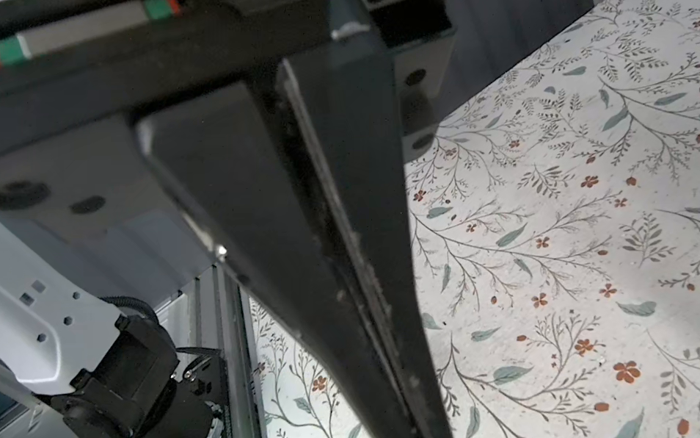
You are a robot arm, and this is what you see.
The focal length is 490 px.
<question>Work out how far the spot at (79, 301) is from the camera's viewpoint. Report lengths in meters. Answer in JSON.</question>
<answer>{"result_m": 0.405}</answer>
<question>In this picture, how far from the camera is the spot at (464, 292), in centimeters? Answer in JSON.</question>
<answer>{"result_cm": 44.0}</answer>
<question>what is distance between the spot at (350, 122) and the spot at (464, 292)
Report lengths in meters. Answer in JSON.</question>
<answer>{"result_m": 0.374}</answer>
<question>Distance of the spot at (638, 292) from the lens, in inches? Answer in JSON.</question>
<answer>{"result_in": 13.2}</answer>
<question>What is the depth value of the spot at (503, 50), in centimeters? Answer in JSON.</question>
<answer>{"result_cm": 76.1}</answer>
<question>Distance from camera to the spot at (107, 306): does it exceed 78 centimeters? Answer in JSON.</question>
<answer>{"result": false}</answer>
